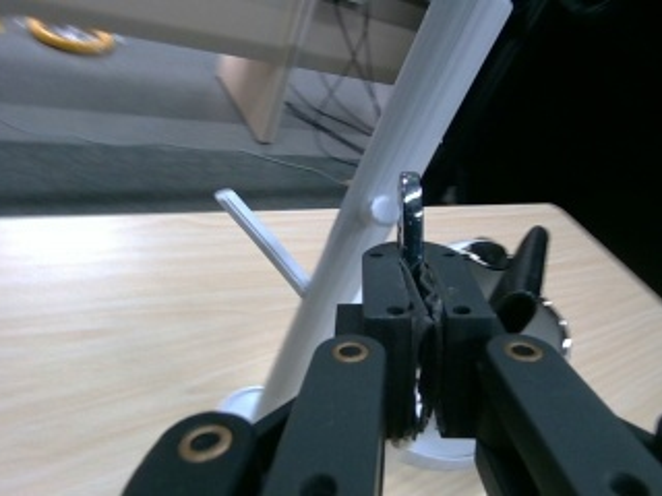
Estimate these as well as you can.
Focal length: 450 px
Depth-wise, which is further back, the spot at pixel (15, 308) or the spot at pixel (164, 267)?
The spot at pixel (164, 267).
Assess if the spot at pixel (176, 178) is at a larger distance from the camera than the post at (400, 156). True or false?
True.
Does the spot at pixel (315, 137) sit beyond the 86 centimetres mark from the camera? True or false?
True.
If I'm looking through this camera, how far away is the spot at pixel (634, 373)?
Roughly 46.7 centimetres.
How far away does the spot at pixel (342, 375) sit from the point where this was shot?
Roughly 6.7 centimetres.
